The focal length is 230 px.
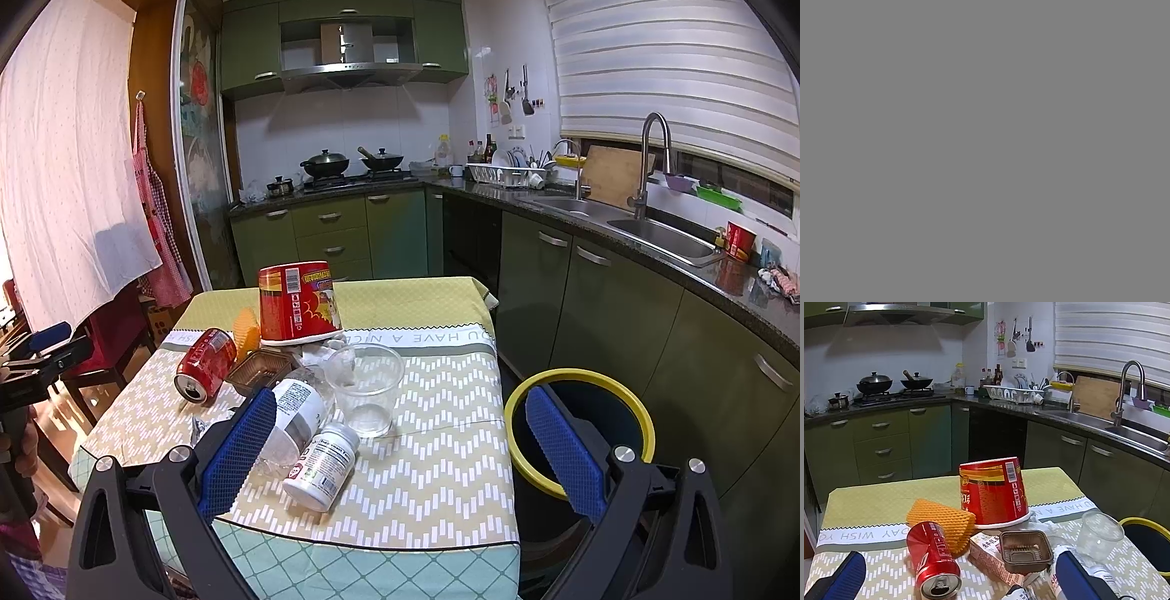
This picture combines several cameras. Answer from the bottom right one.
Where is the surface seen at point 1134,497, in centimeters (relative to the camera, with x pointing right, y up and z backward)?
(66.9, -17.2, -87.0)

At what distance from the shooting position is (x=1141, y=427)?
1.26m

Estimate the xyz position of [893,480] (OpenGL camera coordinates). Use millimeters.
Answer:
(-797, -237, -1858)

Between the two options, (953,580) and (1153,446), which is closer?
(953,580)

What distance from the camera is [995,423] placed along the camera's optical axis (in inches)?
62.71

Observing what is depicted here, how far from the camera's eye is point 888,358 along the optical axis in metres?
2.02

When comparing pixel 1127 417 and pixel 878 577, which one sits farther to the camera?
pixel 1127 417

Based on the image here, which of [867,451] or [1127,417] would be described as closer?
[1127,417]

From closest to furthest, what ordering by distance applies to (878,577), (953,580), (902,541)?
(953,580)
(878,577)
(902,541)

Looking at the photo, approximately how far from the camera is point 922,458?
197.7 centimetres

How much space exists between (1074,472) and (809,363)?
2277 millimetres

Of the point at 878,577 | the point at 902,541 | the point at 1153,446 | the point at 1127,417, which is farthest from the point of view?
the point at 1127,417

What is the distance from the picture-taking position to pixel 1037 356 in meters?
1.87

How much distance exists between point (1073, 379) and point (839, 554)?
72.30 inches

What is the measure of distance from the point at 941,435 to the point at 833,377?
118.6cm

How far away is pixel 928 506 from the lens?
16.02 inches

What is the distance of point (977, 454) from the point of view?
5.970 feet

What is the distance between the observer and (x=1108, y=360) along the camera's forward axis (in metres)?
1.44

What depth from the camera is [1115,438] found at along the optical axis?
3.112ft

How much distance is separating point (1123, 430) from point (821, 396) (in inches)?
87.33

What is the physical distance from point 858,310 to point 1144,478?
2.12 meters

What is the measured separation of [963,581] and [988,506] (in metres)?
0.12

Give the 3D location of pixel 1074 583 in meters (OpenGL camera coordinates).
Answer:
(0.040, -0.055, -0.083)
